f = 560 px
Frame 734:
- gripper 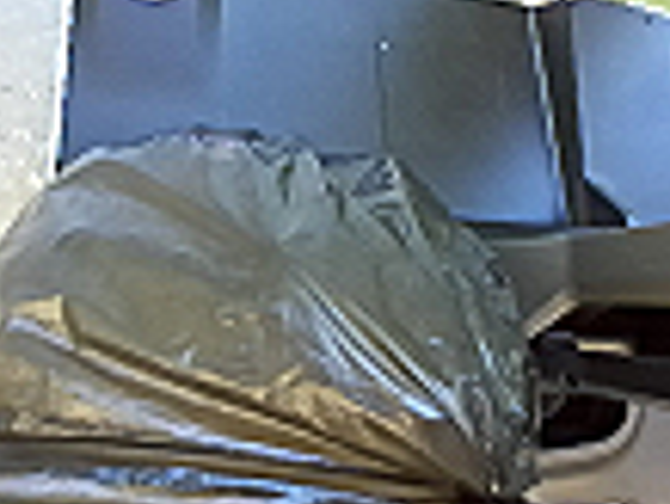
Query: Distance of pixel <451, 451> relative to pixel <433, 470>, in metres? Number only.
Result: 0.006
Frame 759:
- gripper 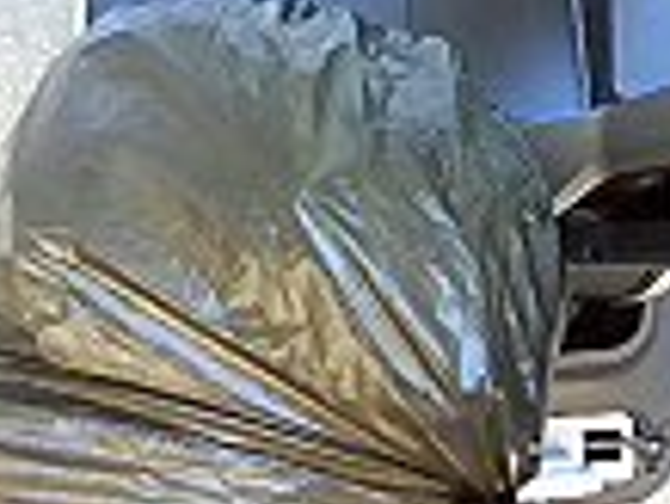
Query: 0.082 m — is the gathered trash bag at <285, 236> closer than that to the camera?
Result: no
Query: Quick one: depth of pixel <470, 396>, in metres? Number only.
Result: 0.128
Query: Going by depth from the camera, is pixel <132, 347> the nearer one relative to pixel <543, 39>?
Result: yes
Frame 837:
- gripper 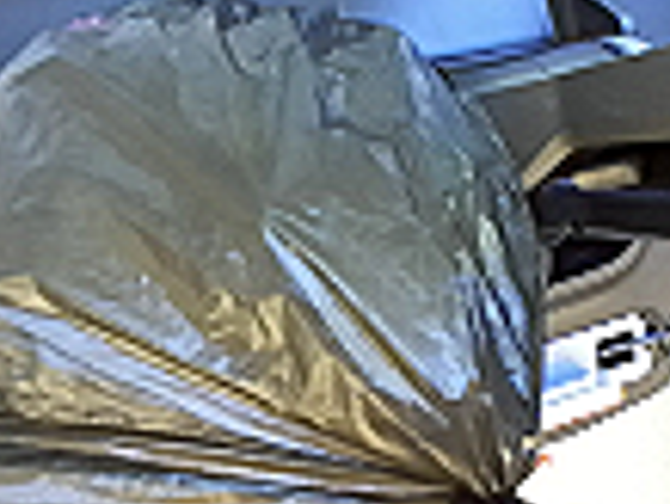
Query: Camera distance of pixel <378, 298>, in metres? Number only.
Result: 0.135
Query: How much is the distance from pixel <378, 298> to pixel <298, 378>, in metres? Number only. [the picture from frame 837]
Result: 0.027
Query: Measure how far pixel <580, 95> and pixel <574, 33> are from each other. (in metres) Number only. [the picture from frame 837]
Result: 0.282
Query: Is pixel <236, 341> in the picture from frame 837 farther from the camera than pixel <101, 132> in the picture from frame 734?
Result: no
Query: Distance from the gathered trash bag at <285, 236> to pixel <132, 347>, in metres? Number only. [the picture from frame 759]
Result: 0.044
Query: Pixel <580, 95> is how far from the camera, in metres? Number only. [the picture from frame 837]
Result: 0.222
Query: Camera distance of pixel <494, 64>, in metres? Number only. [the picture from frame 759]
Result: 0.489
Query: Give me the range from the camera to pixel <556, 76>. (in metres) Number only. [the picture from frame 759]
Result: 0.500
